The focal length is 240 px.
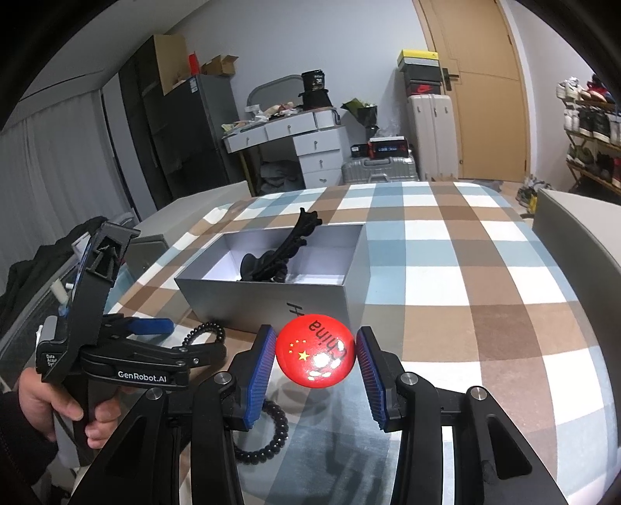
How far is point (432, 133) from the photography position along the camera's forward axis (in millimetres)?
1247

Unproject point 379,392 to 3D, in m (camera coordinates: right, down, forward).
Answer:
(0.022, 0.042, 0.073)

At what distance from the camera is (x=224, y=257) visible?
0.958ft

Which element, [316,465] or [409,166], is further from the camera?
[409,166]

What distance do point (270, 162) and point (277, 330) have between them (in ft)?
6.878

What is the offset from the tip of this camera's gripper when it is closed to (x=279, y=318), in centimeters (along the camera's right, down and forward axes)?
(-3.2, 0.3, 6.5)

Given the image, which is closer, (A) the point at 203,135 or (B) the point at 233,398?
(B) the point at 233,398

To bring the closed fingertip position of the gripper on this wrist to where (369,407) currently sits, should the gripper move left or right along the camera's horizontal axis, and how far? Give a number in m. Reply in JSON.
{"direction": "right", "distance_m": 0.034}

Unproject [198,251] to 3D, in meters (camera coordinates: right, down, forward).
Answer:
(-0.238, -0.038, 0.436)

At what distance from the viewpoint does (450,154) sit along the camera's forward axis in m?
1.293

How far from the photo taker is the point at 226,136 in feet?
5.564

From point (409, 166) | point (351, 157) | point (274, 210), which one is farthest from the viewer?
point (351, 157)

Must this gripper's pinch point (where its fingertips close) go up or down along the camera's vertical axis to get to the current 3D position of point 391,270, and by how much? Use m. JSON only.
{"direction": "up", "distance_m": 0.035}

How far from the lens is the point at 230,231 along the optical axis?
482 millimetres

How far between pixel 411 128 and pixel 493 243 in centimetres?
159.6

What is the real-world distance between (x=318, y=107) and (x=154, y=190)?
2.131 metres

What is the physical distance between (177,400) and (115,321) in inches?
7.10

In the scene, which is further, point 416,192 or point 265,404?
point 416,192

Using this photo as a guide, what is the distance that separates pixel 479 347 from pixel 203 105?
2.259m

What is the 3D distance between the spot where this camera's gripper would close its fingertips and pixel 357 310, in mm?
69

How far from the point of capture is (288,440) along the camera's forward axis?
0.131 meters

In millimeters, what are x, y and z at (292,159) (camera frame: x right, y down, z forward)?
(-236, -1036, 2062)

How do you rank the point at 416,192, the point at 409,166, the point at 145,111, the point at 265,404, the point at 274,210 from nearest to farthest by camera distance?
the point at 265,404
the point at 416,192
the point at 274,210
the point at 409,166
the point at 145,111

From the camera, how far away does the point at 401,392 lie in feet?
0.239

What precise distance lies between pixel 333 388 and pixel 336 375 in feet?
0.202

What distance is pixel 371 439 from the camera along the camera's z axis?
121 mm

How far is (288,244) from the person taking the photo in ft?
0.731
